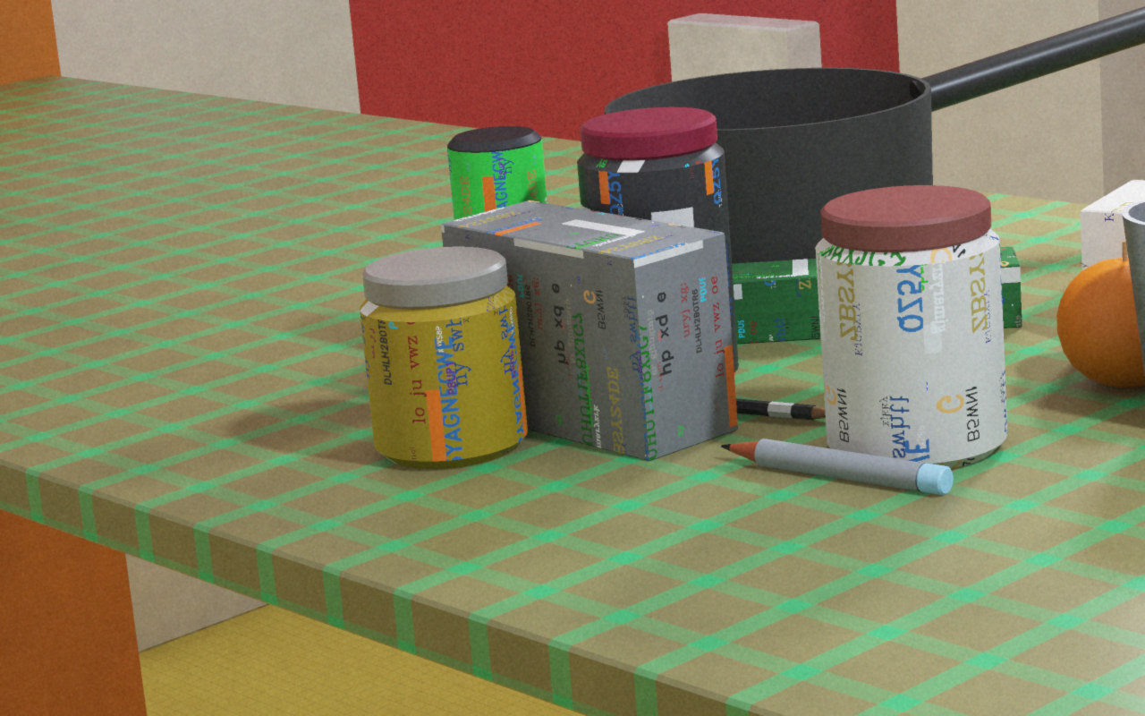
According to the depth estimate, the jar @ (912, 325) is 1.26 metres from the camera.
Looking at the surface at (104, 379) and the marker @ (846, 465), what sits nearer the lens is the marker @ (846, 465).
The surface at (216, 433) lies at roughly 1.45 metres from the camera.
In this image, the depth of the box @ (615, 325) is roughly 1.33 metres.
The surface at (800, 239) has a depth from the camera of 1.57 metres.
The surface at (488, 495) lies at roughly 1.31 metres from the camera.
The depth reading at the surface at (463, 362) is 1.33 metres.
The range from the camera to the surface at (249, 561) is 1.27 metres.
